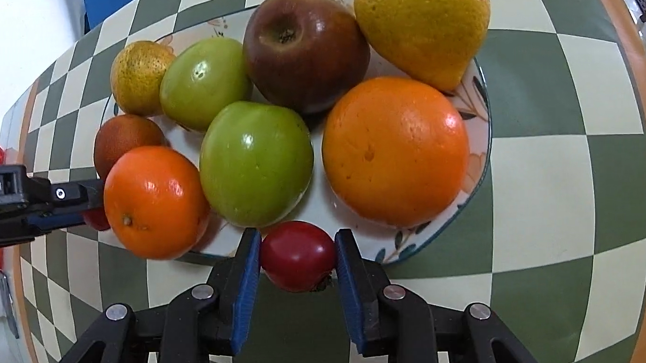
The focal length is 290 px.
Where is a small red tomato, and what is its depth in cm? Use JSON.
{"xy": [295, 255], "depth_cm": 10.4}
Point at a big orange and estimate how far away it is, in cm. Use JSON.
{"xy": [395, 150], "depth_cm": 9.9}
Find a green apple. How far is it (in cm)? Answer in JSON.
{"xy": [256, 164], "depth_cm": 12.1}
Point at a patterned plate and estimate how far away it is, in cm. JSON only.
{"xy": [479, 106], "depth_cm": 12.1}
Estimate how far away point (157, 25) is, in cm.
25.6
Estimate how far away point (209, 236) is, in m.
0.164
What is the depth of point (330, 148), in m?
0.117
